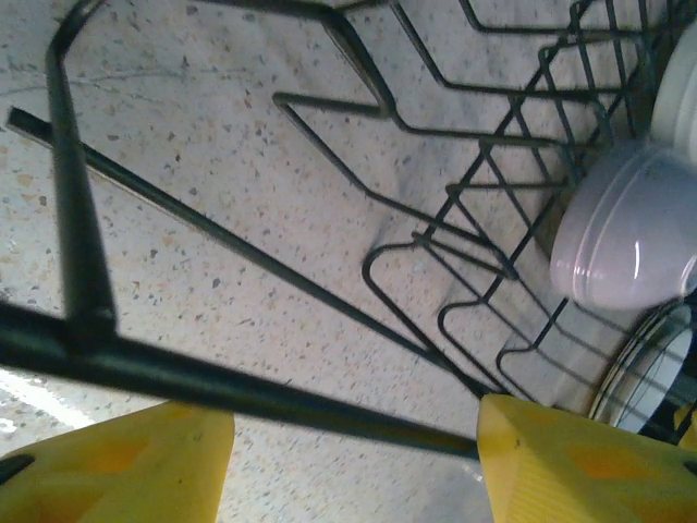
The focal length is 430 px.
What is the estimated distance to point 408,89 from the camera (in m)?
0.189

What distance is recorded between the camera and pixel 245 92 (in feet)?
0.487

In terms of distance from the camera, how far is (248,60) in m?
0.145

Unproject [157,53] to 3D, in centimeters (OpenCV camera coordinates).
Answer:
(-5.9, -6.3, 12.9)

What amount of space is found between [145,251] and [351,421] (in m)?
0.116

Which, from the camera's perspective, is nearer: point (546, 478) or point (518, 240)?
point (546, 478)

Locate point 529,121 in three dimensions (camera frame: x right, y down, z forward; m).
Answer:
(0.108, -0.083, 0.250)

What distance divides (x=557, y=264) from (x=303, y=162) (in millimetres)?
186

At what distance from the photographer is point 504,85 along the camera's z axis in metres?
0.226

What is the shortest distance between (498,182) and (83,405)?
9.29 inches

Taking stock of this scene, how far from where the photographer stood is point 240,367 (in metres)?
0.194

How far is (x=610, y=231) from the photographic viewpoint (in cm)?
24.2

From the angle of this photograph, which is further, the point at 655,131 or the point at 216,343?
the point at 655,131

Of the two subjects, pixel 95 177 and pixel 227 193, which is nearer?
pixel 95 177

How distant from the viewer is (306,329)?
8.23 inches

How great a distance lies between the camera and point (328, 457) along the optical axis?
261 mm

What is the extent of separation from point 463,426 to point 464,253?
17.6cm

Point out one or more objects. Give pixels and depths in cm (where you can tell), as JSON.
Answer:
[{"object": "lavender bowl", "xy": [621, 233], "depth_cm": 24.0}, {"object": "rim wire", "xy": [217, 387]}]
